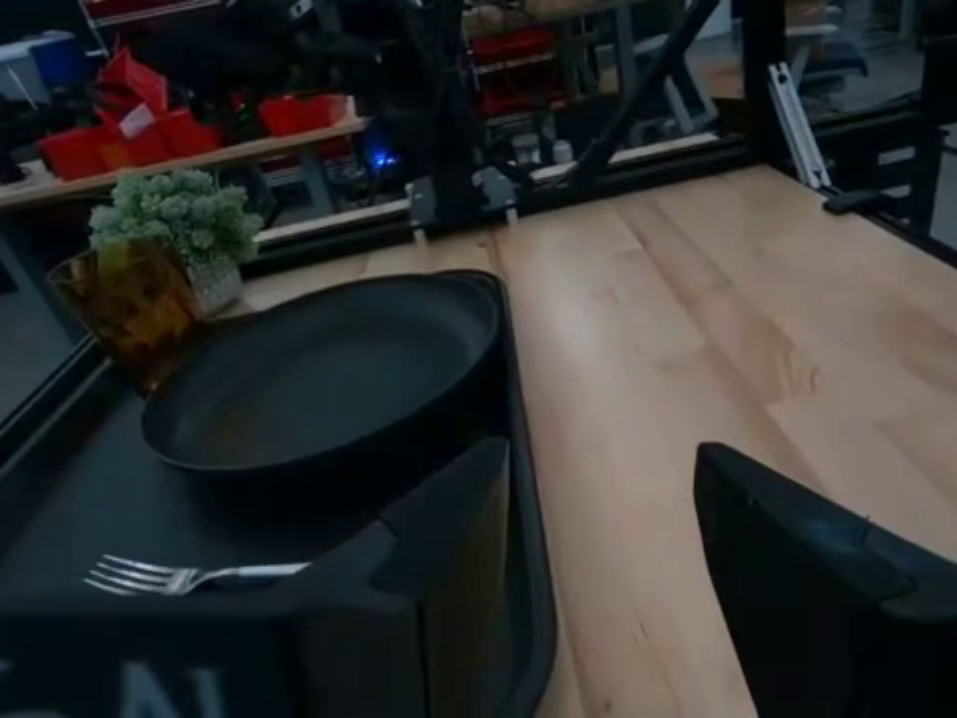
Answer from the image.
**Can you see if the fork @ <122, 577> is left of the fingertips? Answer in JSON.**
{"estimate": true}

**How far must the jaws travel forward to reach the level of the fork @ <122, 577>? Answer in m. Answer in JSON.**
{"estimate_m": 0.21}

